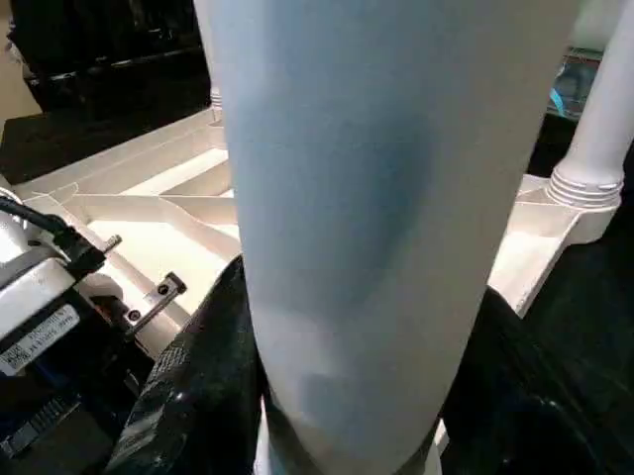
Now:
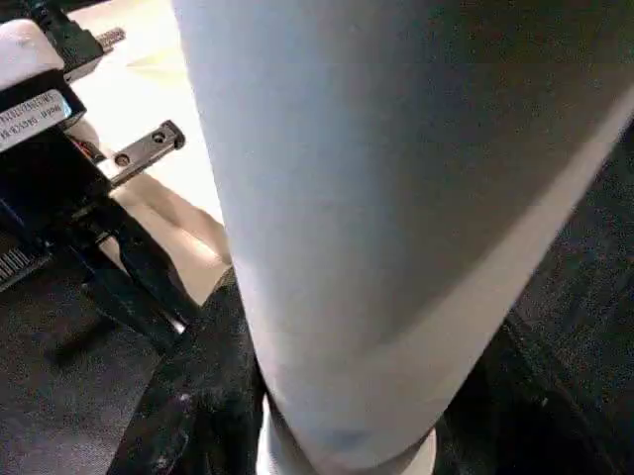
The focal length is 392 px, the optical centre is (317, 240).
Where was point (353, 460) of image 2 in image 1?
out of view
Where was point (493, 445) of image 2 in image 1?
on the gripper
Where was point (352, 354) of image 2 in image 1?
out of view
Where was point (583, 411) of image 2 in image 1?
on the gripper
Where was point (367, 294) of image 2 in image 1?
out of view
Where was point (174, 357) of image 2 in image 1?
on the gripper
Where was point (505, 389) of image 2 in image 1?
on the gripper
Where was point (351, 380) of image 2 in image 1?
out of view
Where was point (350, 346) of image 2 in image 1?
out of view
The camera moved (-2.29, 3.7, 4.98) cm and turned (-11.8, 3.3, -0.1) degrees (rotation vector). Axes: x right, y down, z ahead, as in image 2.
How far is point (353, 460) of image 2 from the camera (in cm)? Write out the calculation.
Match in image 1: out of view, so can't triangulate
Depth: about 8.3 cm
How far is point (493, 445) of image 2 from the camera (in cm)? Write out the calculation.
Match in image 1: it moves with the camera, so can't triangulate
Depth: about 7.1 cm
